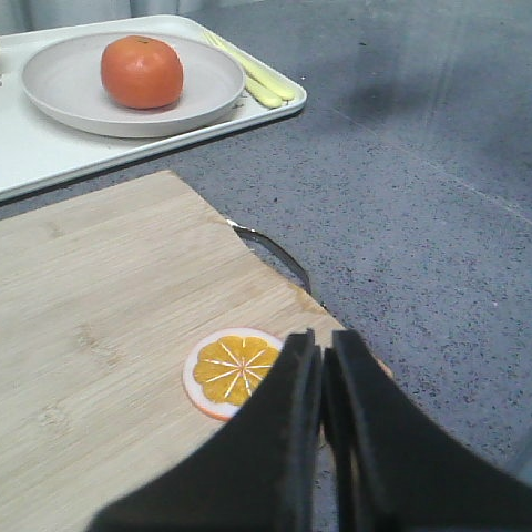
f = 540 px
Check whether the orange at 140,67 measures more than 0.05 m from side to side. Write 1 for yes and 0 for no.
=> 1
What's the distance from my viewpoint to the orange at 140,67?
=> 0.472 m.
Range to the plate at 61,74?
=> 0.543 m.
